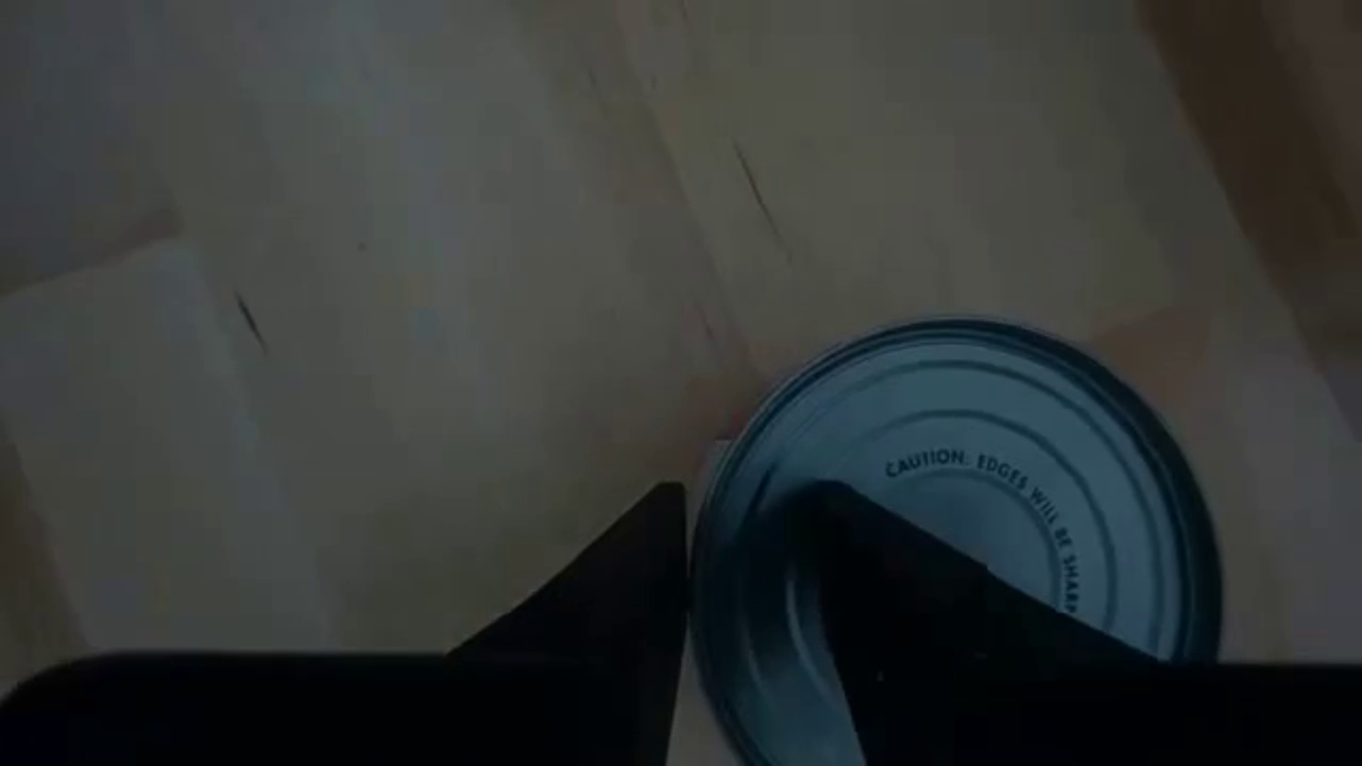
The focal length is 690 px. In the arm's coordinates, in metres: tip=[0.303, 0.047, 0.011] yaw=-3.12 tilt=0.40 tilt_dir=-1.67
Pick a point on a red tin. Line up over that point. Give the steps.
Red tin: at (969, 530)
Going straight down, the gripper lands at: (751, 501)
Error right in the image ≈ 0.033 m
Error up in the image ≈ -0.004 m
Image right, in the arm's axes = (cos(yaw), sin(yaw)) = (cos(-3.12), sin(-3.12)) = (-1.000, -0.022)
Image up, in the arm's axes = (-sin(yaw), cos(yaw)) = (0.022, -1.000)
Move = error right × image right + error up × image up = 0.033 × (-1.000, -0.022) + (-0.004) × (0.022, -1.000) = (-0.033, 0.003) m
Target = tip + move = (0.303, 0.047) + (-0.033, 0.003) = (0.270, 0.050) m
Length of the move = √((-0.033)² + 0.003²) = 0.033 m
Lined up before the move (within 0.02 m)? 0.033 ≥ 0.02, so no
